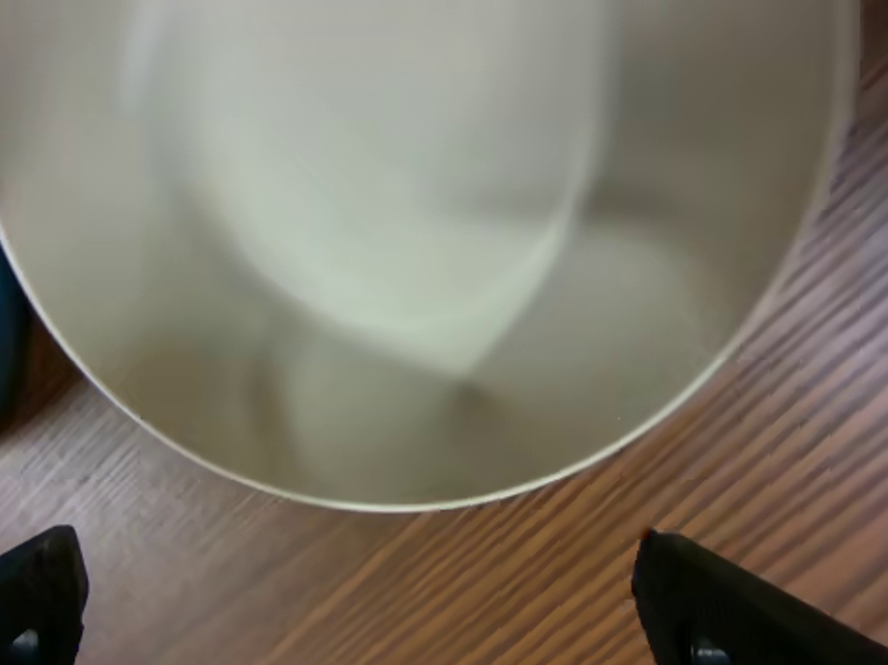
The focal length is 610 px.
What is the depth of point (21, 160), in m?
0.163
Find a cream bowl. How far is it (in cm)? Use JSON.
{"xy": [399, 244], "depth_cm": 19.5}
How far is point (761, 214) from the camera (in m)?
0.146
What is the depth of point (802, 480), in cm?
19.9
